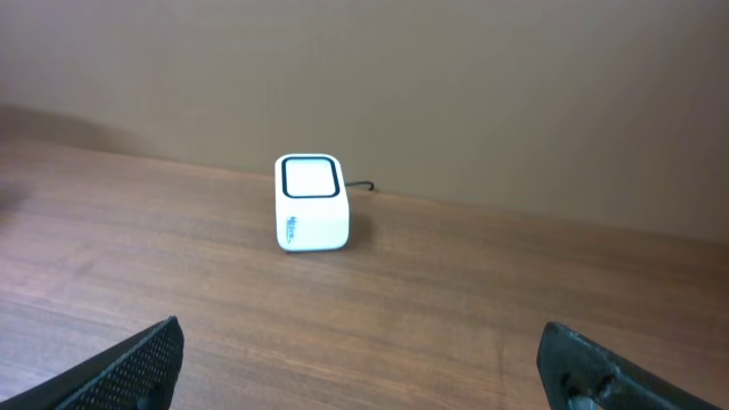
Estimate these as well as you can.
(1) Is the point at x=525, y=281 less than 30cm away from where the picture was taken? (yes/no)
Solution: No
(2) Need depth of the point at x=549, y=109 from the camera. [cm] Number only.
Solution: 53.3
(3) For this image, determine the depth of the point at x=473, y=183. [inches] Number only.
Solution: 23.9
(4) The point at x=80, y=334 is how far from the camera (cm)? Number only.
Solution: 32.1
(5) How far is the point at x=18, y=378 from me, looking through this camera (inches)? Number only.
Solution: 11.0
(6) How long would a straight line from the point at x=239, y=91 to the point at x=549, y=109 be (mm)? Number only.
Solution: 494
